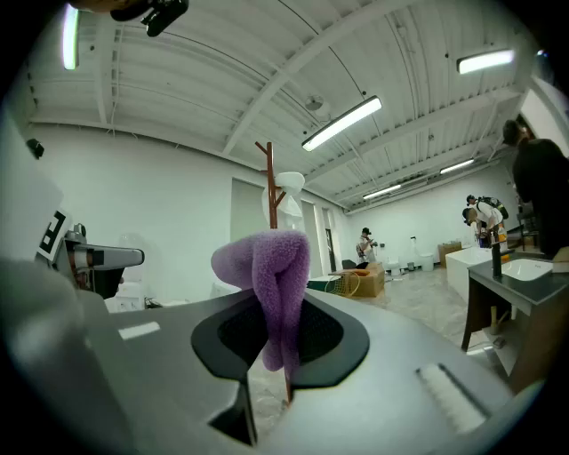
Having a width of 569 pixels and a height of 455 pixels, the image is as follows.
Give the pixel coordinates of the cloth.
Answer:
(272, 289)

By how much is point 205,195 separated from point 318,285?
219.3cm

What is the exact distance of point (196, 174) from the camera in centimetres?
167.9

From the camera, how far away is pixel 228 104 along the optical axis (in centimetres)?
124.3

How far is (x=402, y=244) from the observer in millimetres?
3321

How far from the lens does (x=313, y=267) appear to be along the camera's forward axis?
304.4cm

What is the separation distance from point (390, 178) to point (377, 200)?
3.687ft

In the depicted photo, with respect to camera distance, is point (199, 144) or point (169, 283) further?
point (199, 144)

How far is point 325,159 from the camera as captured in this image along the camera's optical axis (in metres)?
2.470

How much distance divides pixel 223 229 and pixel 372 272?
3019 mm

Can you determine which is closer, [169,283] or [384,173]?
[169,283]

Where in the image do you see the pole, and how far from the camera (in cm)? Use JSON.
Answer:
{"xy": [269, 182], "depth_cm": 63.3}

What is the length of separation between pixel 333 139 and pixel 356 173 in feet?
4.532

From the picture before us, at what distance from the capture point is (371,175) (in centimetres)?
276.7

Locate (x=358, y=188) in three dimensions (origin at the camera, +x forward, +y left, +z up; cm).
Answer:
(352.6, -212.8, 98.7)

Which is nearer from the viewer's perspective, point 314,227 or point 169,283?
point 169,283

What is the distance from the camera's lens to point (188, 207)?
1523mm

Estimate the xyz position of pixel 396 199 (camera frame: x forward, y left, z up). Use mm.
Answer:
(3475, -3489, 738)

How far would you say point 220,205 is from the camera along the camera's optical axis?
1847mm
